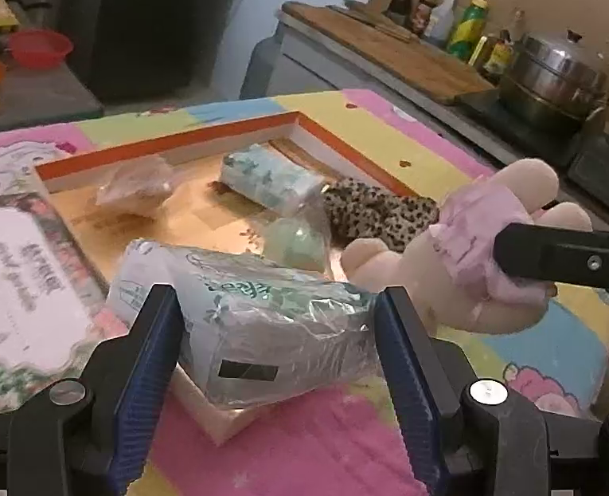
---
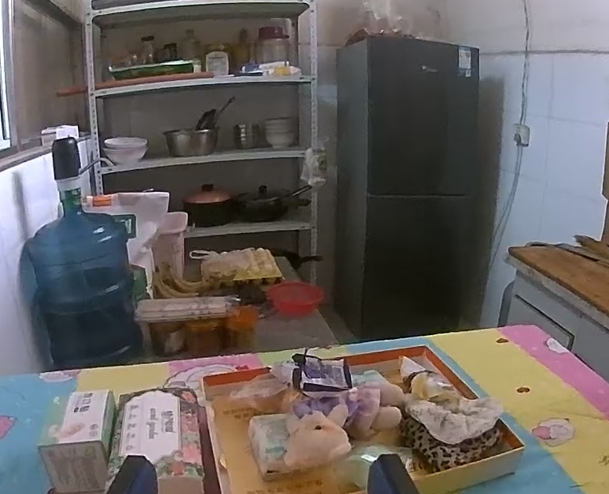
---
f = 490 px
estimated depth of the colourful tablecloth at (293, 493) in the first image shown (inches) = 9.5
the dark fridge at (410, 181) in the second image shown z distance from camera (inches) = 86.2
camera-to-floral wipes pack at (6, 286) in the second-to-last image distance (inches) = 8.1
